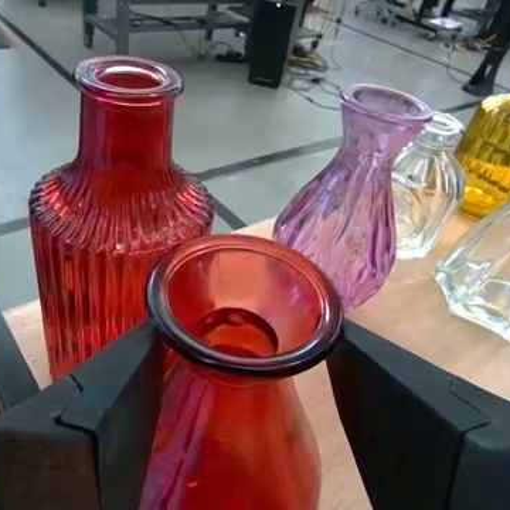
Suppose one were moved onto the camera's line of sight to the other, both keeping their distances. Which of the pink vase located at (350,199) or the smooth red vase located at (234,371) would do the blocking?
The smooth red vase

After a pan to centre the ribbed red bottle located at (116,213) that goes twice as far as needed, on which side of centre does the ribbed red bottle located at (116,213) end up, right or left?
Right

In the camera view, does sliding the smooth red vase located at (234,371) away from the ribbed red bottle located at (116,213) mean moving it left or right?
Right

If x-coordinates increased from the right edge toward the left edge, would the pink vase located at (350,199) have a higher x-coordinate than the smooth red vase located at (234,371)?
No

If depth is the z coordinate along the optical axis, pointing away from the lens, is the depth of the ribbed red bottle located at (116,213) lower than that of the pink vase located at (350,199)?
Yes

